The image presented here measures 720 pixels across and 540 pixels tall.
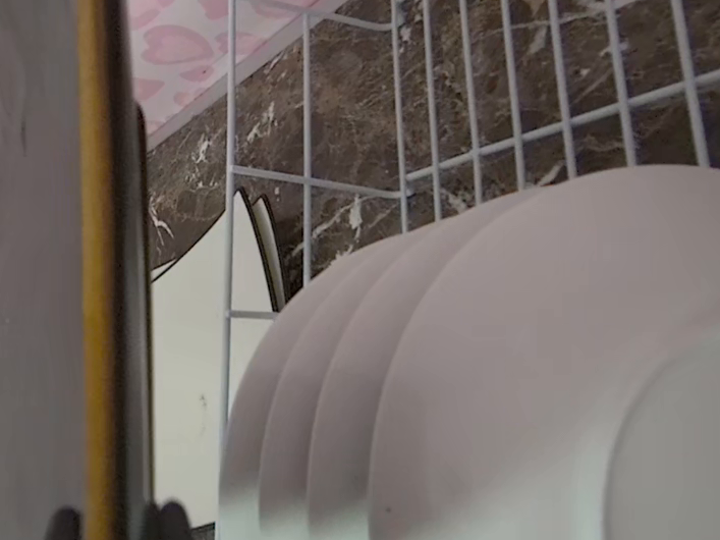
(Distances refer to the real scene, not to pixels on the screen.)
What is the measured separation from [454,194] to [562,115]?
0.07 meters

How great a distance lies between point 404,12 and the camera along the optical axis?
48.8cm

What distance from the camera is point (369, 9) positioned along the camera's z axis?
20.25 inches

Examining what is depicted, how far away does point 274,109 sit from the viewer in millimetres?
589

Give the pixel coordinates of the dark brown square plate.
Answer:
(14,283)

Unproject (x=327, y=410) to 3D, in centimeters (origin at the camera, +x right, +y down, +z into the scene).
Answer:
(-1.2, 4.0, 22.9)

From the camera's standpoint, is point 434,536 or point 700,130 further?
point 700,130

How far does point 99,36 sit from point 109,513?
49 millimetres

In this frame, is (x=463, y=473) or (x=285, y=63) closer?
(x=463, y=473)

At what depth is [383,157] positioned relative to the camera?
1.605ft

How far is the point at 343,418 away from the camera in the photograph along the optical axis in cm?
22.4

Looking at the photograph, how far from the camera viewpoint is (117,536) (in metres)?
0.07

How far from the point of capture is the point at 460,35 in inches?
17.68

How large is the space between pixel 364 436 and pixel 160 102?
1.959ft

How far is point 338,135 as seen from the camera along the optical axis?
52.4 cm

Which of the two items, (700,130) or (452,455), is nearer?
(452,455)

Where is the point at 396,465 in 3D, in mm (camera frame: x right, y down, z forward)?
(6, 46, 202)

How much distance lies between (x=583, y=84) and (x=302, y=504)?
25.5 centimetres
